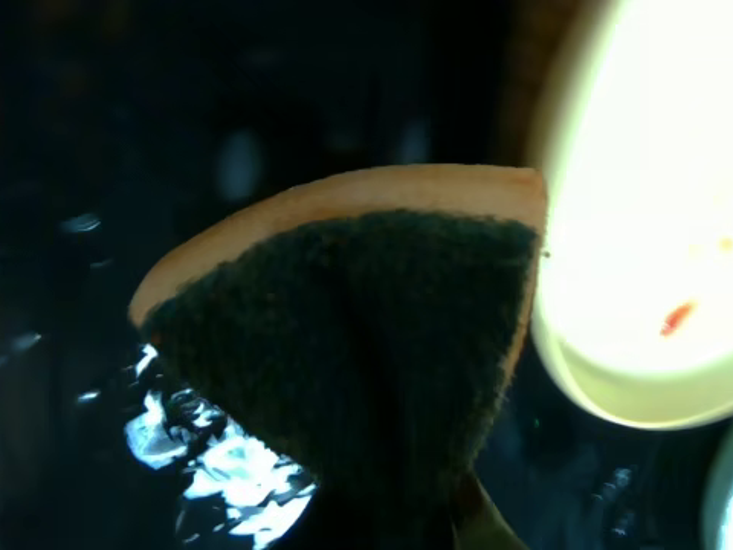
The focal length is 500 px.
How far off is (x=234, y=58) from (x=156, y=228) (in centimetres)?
5.1

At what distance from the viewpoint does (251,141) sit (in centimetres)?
14.0

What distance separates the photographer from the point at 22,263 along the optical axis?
0.14 m

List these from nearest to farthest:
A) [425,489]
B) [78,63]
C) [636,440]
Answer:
[425,489], [78,63], [636,440]

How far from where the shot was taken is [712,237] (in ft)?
0.55

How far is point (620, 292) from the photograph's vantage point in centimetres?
16.3

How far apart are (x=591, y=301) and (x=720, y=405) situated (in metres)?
0.08

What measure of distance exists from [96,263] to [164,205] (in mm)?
25

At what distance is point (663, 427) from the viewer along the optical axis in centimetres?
17.4

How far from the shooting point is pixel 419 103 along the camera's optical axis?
0.476ft

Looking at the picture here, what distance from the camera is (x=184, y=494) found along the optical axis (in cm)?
16.5

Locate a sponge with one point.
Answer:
(350, 330)

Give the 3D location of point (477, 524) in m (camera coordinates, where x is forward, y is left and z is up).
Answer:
(0.063, -0.014, -0.032)

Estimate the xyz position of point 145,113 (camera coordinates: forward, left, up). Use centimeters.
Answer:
(13.4, 5.8, 4.2)

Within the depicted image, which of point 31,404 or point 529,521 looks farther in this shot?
point 529,521

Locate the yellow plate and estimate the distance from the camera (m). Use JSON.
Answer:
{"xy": [701, 199], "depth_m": 0.158}

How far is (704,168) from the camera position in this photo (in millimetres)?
154

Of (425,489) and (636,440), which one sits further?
(636,440)

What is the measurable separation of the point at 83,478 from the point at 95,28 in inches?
5.09
